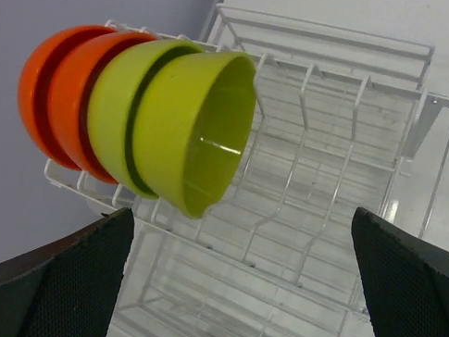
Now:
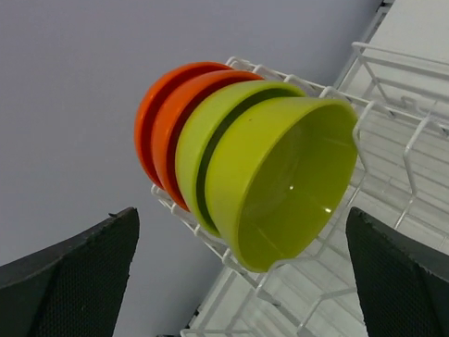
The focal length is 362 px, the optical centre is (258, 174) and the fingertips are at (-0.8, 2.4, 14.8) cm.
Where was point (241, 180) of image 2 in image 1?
[179, 137]
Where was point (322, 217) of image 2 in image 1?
[234, 160]
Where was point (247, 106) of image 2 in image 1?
[164, 63]
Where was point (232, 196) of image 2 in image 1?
[170, 154]
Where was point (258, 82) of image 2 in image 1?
[162, 42]
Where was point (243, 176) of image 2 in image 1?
[181, 132]
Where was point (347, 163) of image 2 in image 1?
[249, 108]
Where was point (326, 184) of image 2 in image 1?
[231, 130]
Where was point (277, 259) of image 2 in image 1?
[206, 206]
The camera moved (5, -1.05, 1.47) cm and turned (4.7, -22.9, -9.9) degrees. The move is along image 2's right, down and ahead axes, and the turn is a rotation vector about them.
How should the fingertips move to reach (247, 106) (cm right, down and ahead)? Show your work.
Same point in image 1: (164, 63)
Lens distortion: small
Corrected for the turn = (164, 63) rotated by (-4.7, 22.9, 9.9) degrees = (328, 95)
Disparity in x = 328 − 247 = 81 px
Pixels from centre = 328 − 258 = 70 px
Depth = (focal length × move right − pixels from centre × move ahead) / disparity = (362 × 5 − 70 × 1.47) / 81 = (1810 − 102.9) / 81 = 1707.1 / 81 = 21.1 cm
Right of the camera = (x − centre x) × depth / focal length = (247 − 258) × 21.1 / 362 = -0.6 cm
Down from the camera = (y − centre y) × depth / focal length = (106 − 174) × 21.1 / 362 = -4.0 cm
Offset = (right, down, depth) − fingertips = (-0.6, -4.0, 21.1) − (-0.8, 2.4, 14.8) = (0.2, -6.4, 6.3) cm
Would closing now pinch that exact spot? no
